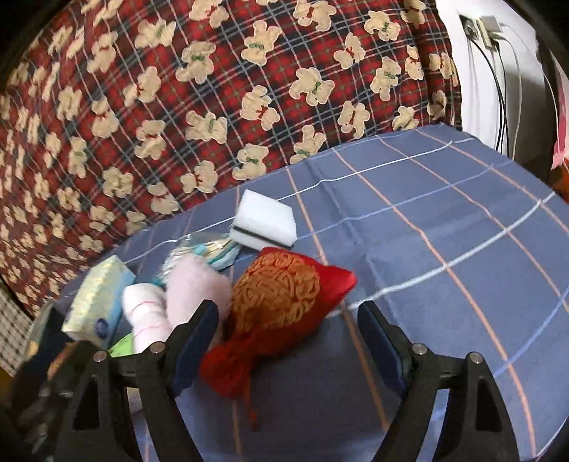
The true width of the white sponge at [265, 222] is 5.7 cm.
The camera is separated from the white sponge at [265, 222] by 18.6 cm.
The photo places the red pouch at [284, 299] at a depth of 13.3 cm.
